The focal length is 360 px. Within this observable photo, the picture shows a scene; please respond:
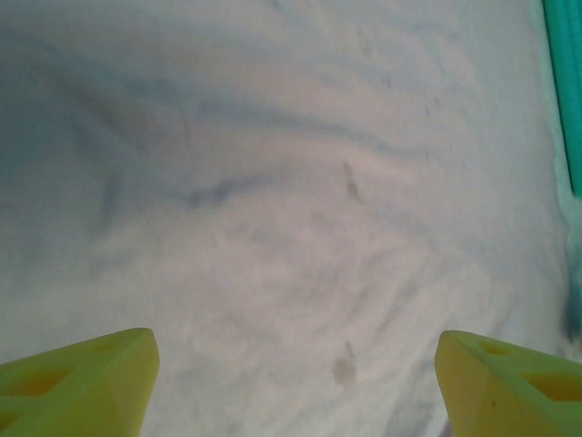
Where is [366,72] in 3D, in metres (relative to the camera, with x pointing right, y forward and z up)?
(0.057, 0.266, 0.110)

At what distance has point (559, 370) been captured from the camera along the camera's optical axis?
0.069 meters

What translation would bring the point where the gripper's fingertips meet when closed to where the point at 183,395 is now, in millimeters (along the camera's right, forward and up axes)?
(-54, 79, -52)

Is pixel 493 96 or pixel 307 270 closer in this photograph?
pixel 307 270

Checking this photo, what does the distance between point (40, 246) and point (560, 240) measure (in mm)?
513

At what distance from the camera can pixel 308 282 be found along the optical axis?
219 millimetres

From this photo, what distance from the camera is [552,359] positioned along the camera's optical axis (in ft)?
0.239

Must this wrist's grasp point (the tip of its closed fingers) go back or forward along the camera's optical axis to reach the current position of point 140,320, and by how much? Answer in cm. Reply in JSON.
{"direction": "forward", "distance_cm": 7.2}

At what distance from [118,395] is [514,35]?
51.1 cm

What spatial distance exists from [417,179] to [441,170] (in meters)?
0.034

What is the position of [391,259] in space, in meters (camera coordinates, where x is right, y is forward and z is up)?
(0.074, 0.260, -0.030)

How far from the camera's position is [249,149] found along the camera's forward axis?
20.6 centimetres

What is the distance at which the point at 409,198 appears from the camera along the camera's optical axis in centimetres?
27.9

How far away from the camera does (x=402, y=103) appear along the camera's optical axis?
285 millimetres

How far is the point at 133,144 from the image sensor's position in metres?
0.171

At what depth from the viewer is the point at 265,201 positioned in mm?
209

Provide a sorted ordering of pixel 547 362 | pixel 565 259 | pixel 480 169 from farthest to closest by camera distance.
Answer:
pixel 565 259 > pixel 480 169 > pixel 547 362

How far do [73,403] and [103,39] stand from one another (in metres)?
0.168

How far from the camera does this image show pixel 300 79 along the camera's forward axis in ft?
0.759

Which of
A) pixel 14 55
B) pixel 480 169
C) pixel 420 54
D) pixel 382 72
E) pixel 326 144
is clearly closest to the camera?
pixel 14 55

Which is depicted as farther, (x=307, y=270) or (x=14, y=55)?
(x=307, y=270)

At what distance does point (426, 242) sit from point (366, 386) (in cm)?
12.1

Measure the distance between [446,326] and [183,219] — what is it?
0.230m

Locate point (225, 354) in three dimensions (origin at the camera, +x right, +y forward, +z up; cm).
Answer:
(-3.4, 18.5, -7.2)

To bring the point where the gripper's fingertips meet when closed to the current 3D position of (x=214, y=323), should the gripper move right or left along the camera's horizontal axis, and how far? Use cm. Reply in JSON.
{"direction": "left", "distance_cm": 4.1}

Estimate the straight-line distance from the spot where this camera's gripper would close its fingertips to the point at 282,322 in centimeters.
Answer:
11.6

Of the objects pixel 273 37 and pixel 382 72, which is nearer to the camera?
pixel 273 37
